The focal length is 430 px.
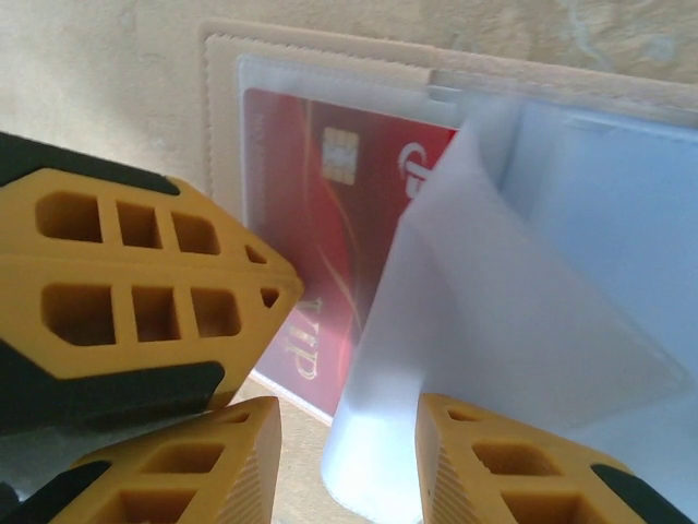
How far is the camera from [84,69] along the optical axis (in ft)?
0.477

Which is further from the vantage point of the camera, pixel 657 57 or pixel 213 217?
pixel 213 217

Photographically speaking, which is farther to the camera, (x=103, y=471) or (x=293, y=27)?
(x=293, y=27)

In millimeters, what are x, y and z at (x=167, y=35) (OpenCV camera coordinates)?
(-50, -63, 120)

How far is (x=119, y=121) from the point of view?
5.67 inches

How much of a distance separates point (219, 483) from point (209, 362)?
0.070 feet

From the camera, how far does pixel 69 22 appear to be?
142mm

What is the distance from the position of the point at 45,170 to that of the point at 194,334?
0.039 meters

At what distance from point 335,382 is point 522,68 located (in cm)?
9.2

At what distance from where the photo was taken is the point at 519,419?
0.085 m

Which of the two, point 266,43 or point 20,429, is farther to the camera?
point 266,43

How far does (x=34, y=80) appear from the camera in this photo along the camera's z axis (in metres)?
0.165

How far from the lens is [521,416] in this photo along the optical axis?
0.277 ft

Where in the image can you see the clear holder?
[491,329]

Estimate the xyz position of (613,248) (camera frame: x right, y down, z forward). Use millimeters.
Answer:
(48, -2, 76)

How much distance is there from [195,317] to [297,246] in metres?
0.039

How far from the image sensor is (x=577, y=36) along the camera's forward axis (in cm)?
7.1

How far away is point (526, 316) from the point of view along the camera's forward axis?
0.080 m
